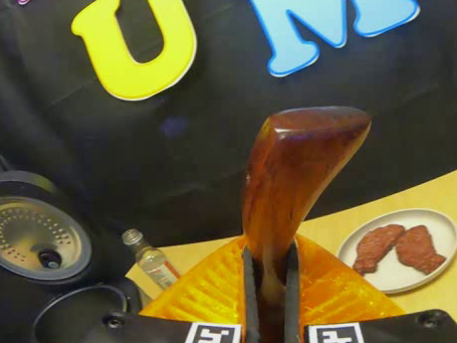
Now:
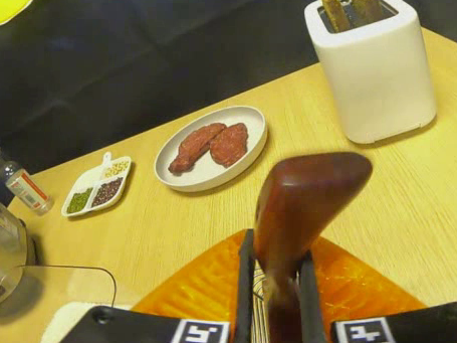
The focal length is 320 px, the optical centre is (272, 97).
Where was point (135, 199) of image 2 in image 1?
hidden
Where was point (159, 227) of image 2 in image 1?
hidden
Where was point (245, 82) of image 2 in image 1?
[411, 178]
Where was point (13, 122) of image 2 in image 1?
[144, 198]
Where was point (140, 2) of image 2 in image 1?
[300, 92]
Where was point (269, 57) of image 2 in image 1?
[435, 154]
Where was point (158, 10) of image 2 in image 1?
[325, 100]
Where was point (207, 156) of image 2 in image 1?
[391, 258]
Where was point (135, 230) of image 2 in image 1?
hidden
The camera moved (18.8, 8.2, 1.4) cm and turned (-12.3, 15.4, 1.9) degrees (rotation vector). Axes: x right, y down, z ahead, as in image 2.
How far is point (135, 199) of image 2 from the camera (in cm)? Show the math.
Same point in image 1: hidden, so can't triangulate
Depth: about 47.0 cm
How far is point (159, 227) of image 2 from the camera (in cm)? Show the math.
Same point in image 1: hidden, so can't triangulate
Depth: about 38.6 cm
